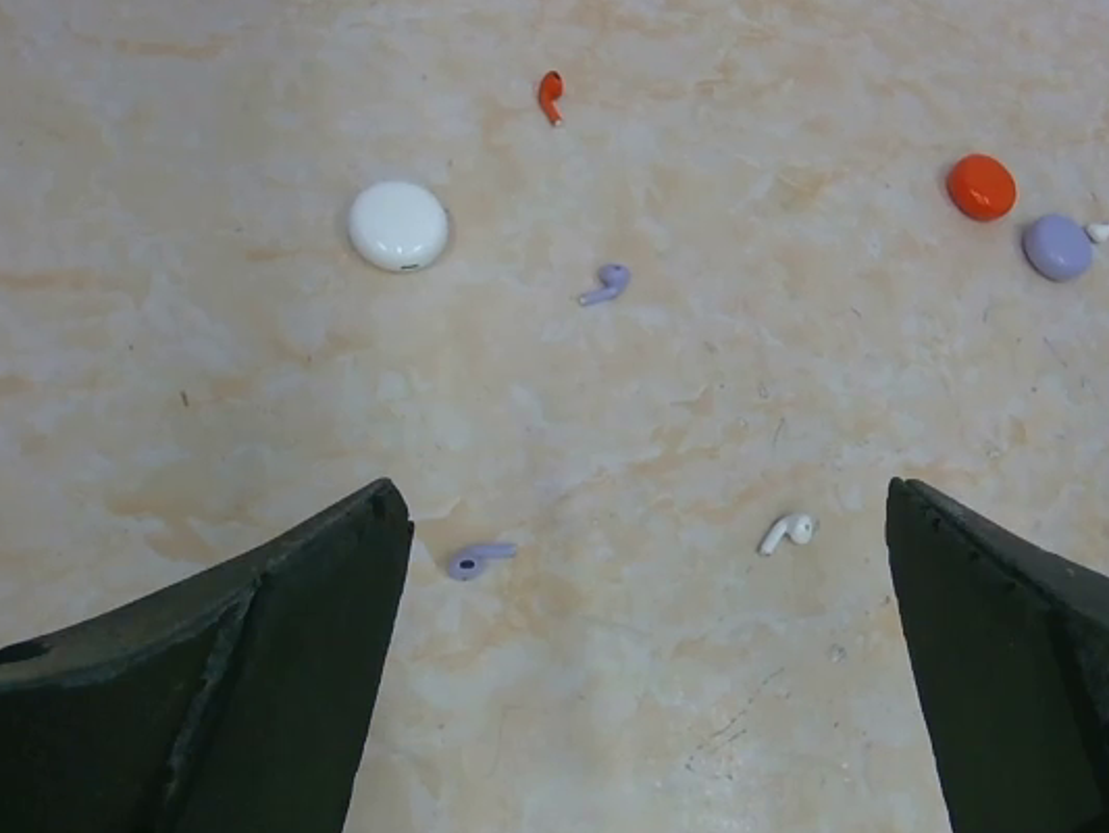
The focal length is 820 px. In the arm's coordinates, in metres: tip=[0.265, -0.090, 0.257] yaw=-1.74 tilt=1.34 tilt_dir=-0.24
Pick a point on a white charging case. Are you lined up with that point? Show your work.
White charging case: pixel (398, 219)
Where the gripper would land, going straight down: (494, 674)
Offset right in the picture ≈ -0.069 m
Offset up in the picture ≈ 0.210 m
Picture right, in the arm's axes = (cos(yaw), sin(yaw)) = (cos(-1.74), sin(-1.74)) = (-0.168, -0.986)
Picture up, in the arm's axes = (-sin(yaw), cos(yaw)) = (0.986, -0.168)
Move = offset right · picture right + offset up · picture up = -0.069 · (-0.168, -0.986) + 0.210 · (0.986, -0.168) = (0.219, 0.033) m
New position = tip + move = (0.265, -0.090) + (0.219, 0.033) = (0.484, -0.057) m
Length of the move = √(0.219² + 0.033²) = 0.221 m
Lined up (within 0.02 m)? 0.221 ≥ 0.02, so no
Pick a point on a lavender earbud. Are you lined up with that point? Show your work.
Lavender earbud: pixel (612, 275)
Where the gripper would land, going straight down: (494, 674)
Offset right in the picture ≈ 0.045 m
Offset up in the picture ≈ 0.210 m
Picture right, in the arm's axes = (cos(yaw), sin(yaw)) = (cos(-1.74), sin(-1.74)) = (-0.168, -0.986)
Picture up, in the arm's axes = (-sin(yaw), cos(yaw)) = (0.986, -0.168)
Move = offset right · picture right + offset up · picture up = 0.045 · (-0.168, -0.986) + 0.210 · (0.986, -0.168) = (0.199, -0.080) m
New position = tip + move = (0.265, -0.090) + (0.199, -0.080) = (0.464, -0.170) m
Length of the move = √(0.199² + (-0.080)²) = 0.214 m
Lined up (within 0.02 m)? 0.214 ≥ 0.02, so no
